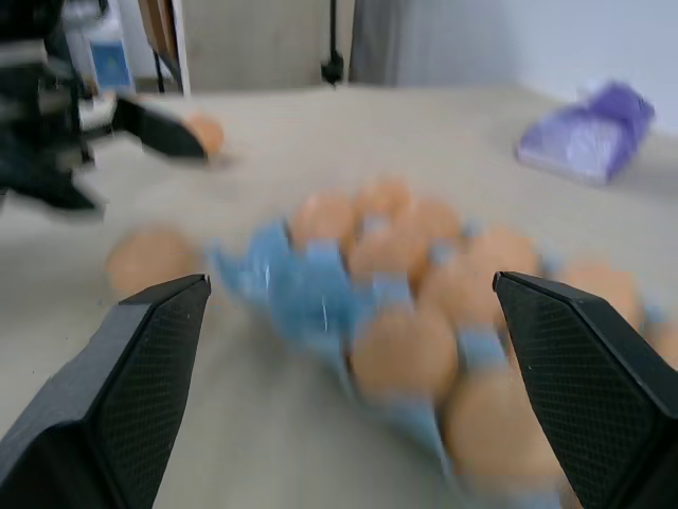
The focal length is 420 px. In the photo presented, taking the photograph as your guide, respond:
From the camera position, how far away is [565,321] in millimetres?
75

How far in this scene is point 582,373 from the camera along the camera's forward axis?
7.0 centimetres

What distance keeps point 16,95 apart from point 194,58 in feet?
2.766

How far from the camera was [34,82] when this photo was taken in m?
0.208

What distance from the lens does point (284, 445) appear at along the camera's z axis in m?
0.172

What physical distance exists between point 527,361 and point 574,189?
39.8cm

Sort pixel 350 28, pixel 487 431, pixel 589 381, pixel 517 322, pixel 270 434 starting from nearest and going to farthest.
1. pixel 589 381
2. pixel 517 322
3. pixel 487 431
4. pixel 270 434
5. pixel 350 28

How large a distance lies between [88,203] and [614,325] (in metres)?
0.237

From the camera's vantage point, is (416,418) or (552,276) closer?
(416,418)

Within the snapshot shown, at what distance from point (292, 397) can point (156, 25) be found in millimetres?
1100

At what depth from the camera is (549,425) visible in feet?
0.258

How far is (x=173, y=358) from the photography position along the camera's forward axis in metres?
0.079

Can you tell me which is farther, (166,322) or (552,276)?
(552,276)

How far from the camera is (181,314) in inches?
3.38

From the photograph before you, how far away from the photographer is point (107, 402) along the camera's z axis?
0.057 metres

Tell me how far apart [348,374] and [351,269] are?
56 mm

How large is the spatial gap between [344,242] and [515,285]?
154mm

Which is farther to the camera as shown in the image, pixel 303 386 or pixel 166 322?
pixel 303 386

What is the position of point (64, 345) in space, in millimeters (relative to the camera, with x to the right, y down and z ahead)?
(-137, 48, 212)

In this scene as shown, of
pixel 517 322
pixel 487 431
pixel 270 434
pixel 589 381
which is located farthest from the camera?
pixel 270 434

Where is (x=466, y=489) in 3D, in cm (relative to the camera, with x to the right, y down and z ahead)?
(5.2, 9.2, 16.0)

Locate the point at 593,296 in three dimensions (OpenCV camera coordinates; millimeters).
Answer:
(49, 8, 78)

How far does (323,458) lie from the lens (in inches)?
6.65
